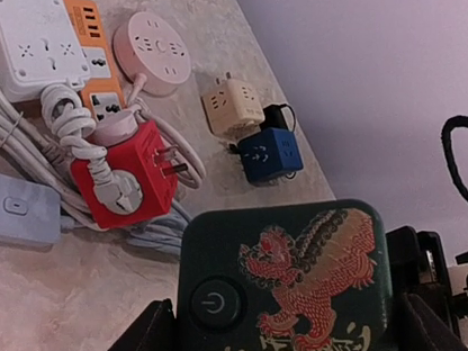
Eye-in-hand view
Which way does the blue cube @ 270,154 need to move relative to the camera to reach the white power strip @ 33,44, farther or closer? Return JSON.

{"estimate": "closer"}

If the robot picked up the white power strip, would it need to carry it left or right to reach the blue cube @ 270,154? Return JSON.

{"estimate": "right"}

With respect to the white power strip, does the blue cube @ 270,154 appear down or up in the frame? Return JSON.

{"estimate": "down"}

